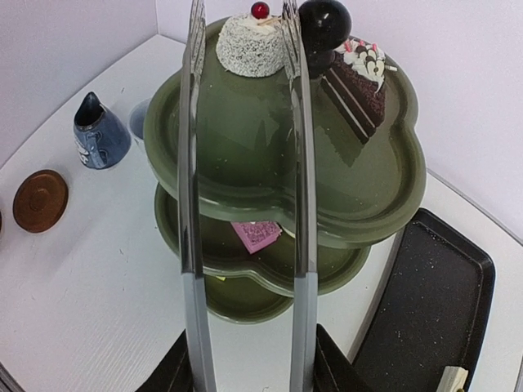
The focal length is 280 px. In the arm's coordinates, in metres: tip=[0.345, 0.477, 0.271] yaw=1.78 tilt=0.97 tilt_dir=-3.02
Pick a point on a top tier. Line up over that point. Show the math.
Top tier: at (369, 180)
Where the gripper would land: (228, 338)
Offset right in the picture ≈ 0.076 m
Offset up in the picture ≈ 0.088 m
Picture right, in the arm's axes = (cos(yaw), sin(yaw)) = (cos(1.78), sin(1.78)) = (-0.208, 0.978)
Picture up, in the arm's axes = (-sin(yaw), cos(yaw)) = (-0.978, -0.208)
Move = offset right * picture right + offset up * picture up = 0.076 * (-0.208, 0.978) + 0.088 * (-0.978, -0.208) = (-0.102, 0.056) m
New position = tip + move = (0.345, 0.477) + (-0.102, 0.056) = (0.243, 0.533) m
Length of the move = sqrt((-0.102)^2 + 0.056^2) = 0.116 m
Lined up before the move (within 0.02 m)? 0.116 >= 0.02, so no
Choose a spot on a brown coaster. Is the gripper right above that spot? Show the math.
Brown coaster: at (42, 195)
Where the gripper would land: (228, 338)
Offset right in the picture ≈ -0.312 m
Offset up in the picture ≈ 0.183 m
Picture right, in the arm's axes = (cos(yaw), sin(yaw)) = (cos(1.78), sin(1.78)) = (-0.208, 0.978)
Picture up, in the arm's axes = (-sin(yaw), cos(yaw)) = (-0.978, -0.208)
Move = offset right * picture right + offset up * picture up = -0.312 * (-0.208, 0.978) + 0.183 * (-0.978, -0.208) = (-0.114, -0.343) m
New position = tip + move = (0.345, 0.477) + (-0.114, -0.343) = (0.231, 0.134) m
Length of the move = sqrt((-0.114)^2 + (-0.343)^2) = 0.361 m
Lined up (within 0.02 m)? 0.361 >= 0.02, so no
